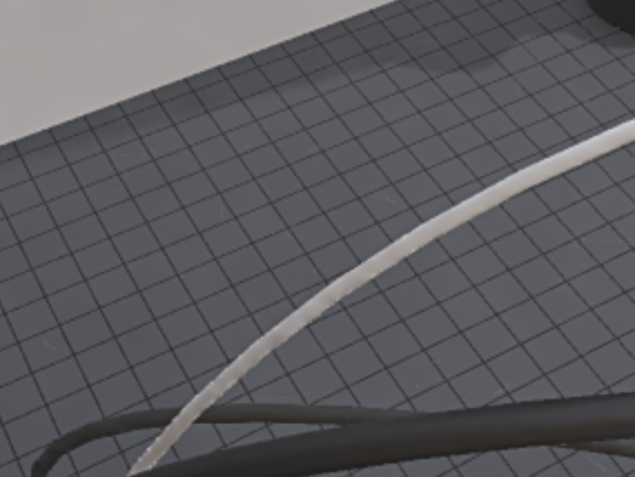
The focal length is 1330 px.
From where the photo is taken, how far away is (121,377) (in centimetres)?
57.3

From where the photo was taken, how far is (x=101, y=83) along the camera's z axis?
2.142 metres

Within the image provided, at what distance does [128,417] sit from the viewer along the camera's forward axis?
15.25 inches

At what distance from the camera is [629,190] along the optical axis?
626 mm
